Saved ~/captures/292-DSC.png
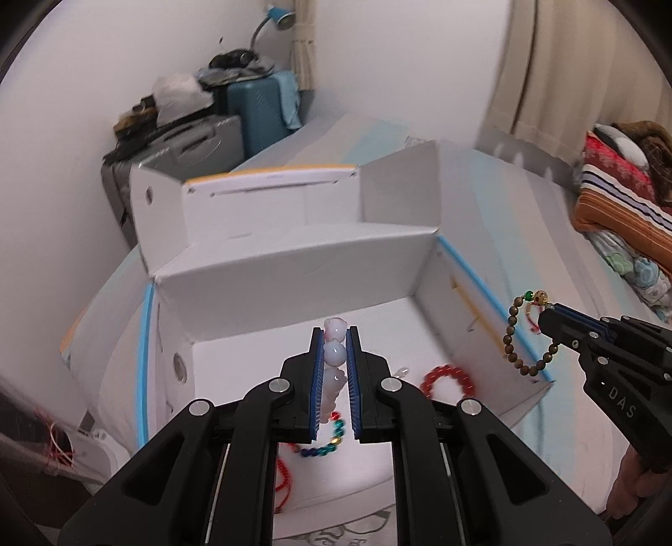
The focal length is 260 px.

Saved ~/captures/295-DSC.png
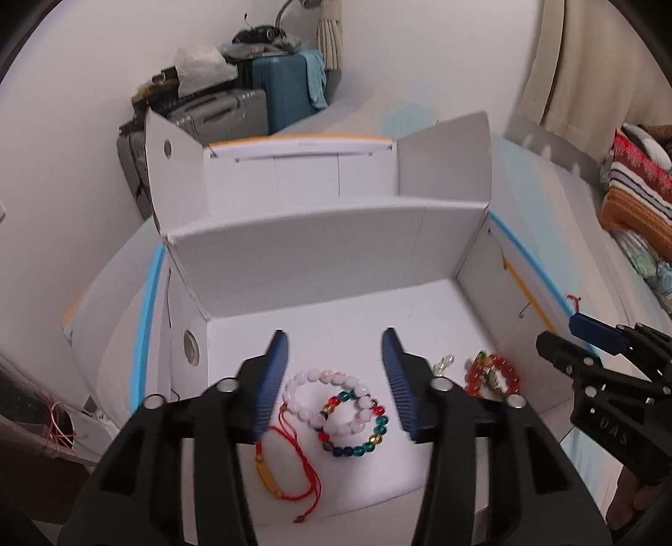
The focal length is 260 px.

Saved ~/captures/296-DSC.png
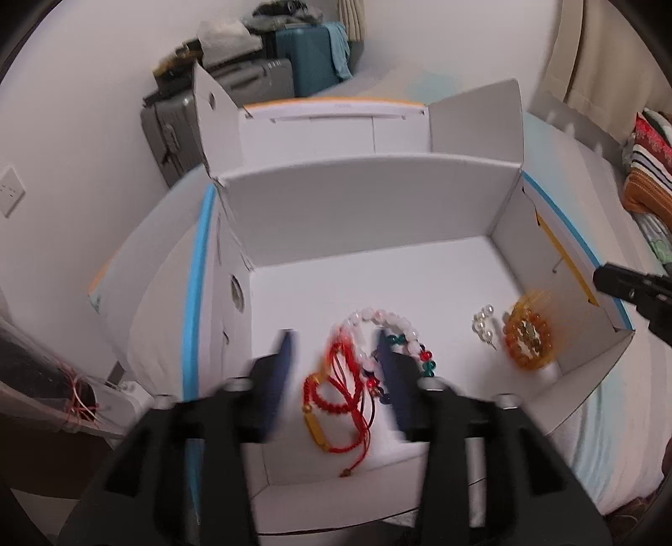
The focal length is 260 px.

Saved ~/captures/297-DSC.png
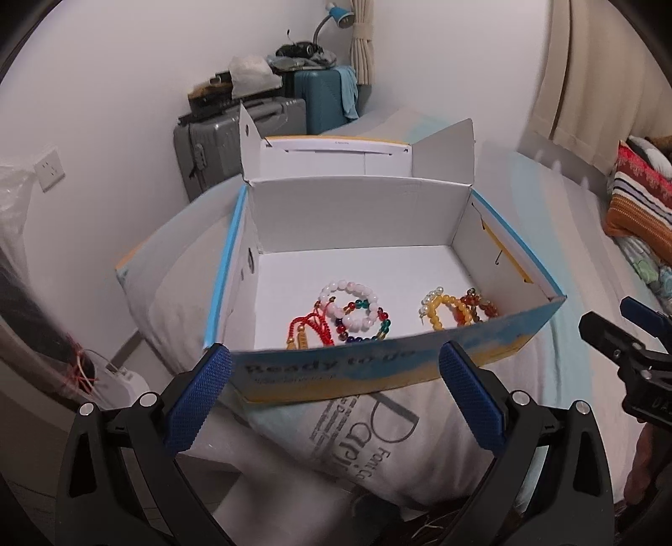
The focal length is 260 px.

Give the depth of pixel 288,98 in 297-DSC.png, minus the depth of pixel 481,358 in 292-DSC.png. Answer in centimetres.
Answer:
53.9
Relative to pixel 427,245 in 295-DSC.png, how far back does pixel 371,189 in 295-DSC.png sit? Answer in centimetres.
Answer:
17.6
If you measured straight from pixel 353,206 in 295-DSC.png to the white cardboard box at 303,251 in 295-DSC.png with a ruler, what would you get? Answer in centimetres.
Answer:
6.1
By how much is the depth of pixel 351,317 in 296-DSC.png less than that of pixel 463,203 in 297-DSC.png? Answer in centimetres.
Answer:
11.9
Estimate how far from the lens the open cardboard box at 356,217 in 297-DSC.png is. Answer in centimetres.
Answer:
36.3
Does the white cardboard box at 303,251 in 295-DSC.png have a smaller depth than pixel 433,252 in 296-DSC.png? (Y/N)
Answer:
Y.
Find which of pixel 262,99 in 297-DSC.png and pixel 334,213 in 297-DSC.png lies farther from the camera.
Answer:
pixel 262,99 in 297-DSC.png
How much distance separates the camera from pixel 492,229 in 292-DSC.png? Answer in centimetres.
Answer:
56.9
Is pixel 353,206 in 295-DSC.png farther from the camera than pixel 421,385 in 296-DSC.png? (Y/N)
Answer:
Y.
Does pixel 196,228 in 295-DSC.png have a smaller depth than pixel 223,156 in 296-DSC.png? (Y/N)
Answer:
Y.
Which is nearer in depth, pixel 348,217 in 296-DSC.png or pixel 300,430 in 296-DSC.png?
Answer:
pixel 300,430 in 296-DSC.png
